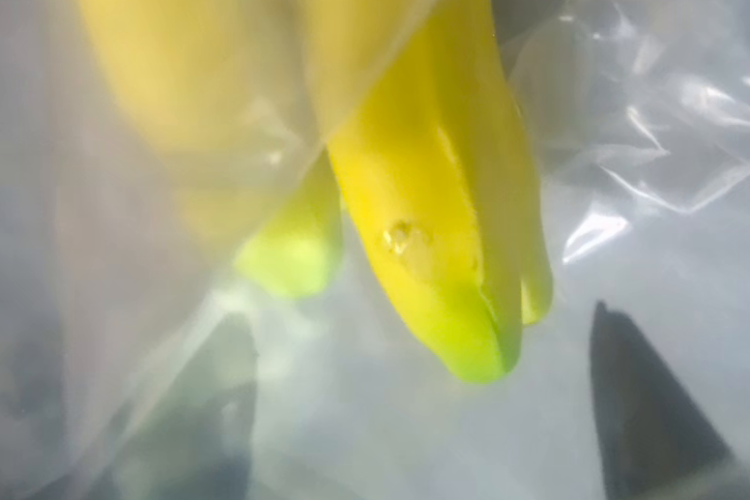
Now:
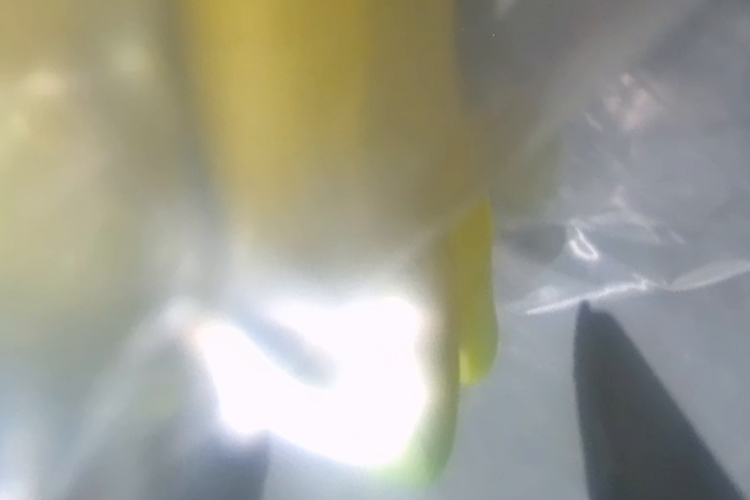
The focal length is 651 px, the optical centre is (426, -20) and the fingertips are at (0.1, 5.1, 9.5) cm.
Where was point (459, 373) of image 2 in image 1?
[521, 312]
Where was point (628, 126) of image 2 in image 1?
[632, 66]
